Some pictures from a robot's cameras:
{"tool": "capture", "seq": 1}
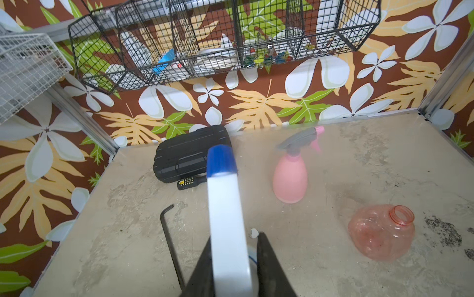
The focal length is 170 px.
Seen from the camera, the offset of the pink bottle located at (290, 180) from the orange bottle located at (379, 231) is 0.130 m left, 0.069 m up and 0.082 m forward.
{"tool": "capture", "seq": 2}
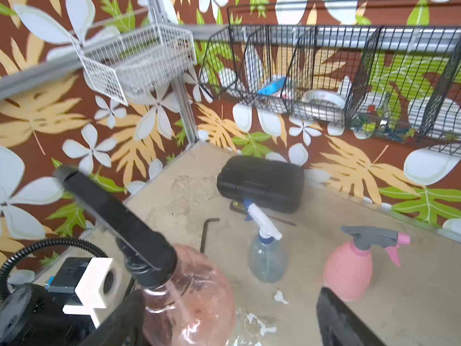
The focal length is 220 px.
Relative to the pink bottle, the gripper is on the left.
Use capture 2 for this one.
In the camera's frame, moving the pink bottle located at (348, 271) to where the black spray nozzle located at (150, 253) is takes 0.266 m left, 0.117 m up and 0.265 m back.
